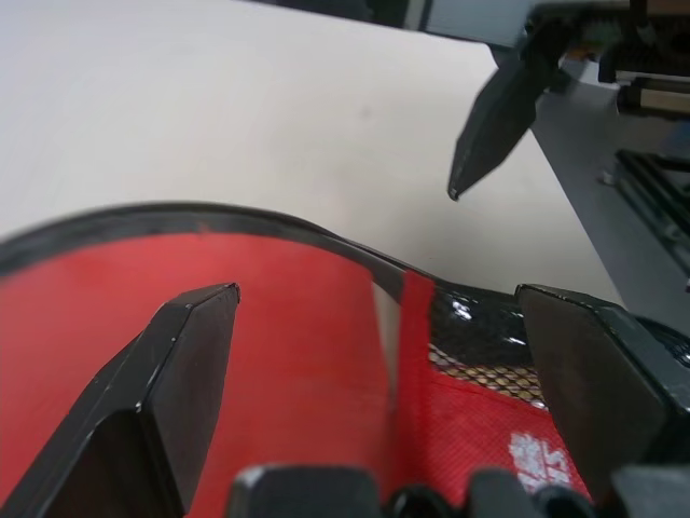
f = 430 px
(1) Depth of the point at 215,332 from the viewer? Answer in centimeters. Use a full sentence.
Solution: The point at 215,332 appears at a camera distance of 8.6cm.
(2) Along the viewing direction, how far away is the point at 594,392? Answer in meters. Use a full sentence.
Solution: The depth of the point at 594,392 is 0.073m.
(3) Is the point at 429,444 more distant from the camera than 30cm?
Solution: no
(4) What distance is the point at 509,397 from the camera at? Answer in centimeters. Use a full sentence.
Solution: From the lens, the point at 509,397 is about 13.7cm away.
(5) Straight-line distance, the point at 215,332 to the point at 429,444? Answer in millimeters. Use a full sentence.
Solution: The Euclidean distance from the point at 215,332 to the point at 429,444 measures 75mm.
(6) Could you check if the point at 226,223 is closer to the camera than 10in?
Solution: yes
